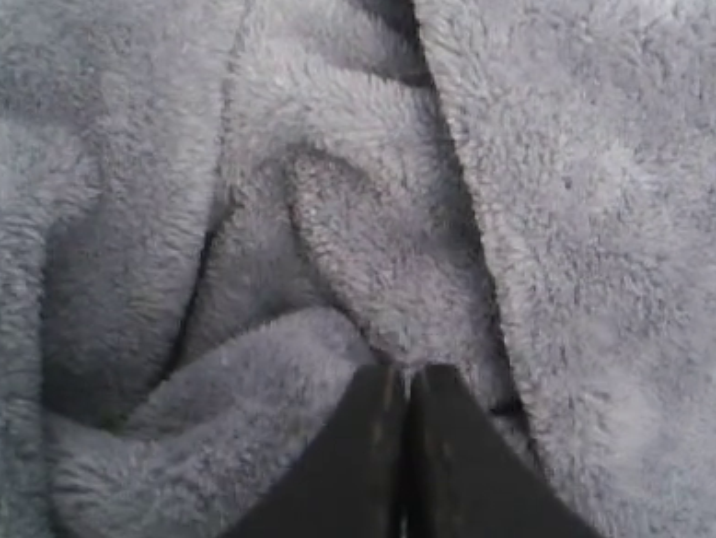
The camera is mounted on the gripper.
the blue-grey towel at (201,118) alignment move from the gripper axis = 1.7 inches to the left, then 1.0 inches up
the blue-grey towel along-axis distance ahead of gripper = 3.8 inches
